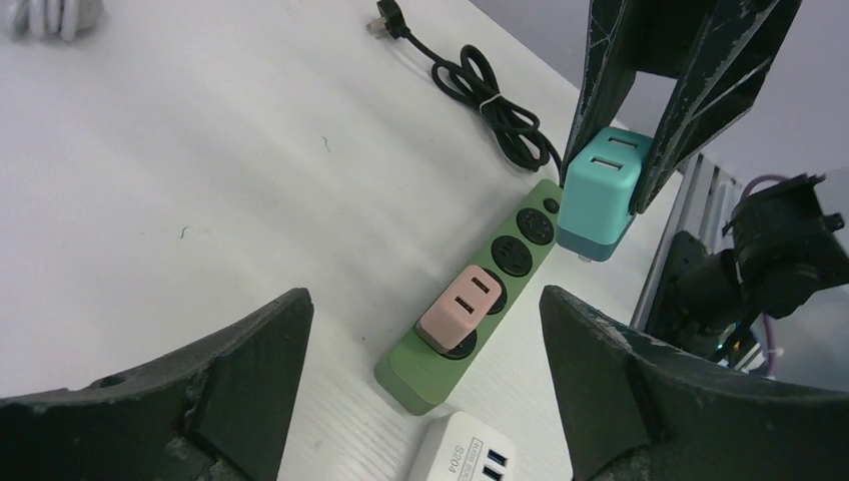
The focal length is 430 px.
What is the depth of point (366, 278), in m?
0.316
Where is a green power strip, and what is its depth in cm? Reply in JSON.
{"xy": [416, 373], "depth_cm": 26.2}
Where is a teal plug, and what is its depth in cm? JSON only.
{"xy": [603, 172], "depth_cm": 16.9}
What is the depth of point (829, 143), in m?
0.556
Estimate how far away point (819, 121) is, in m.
0.548
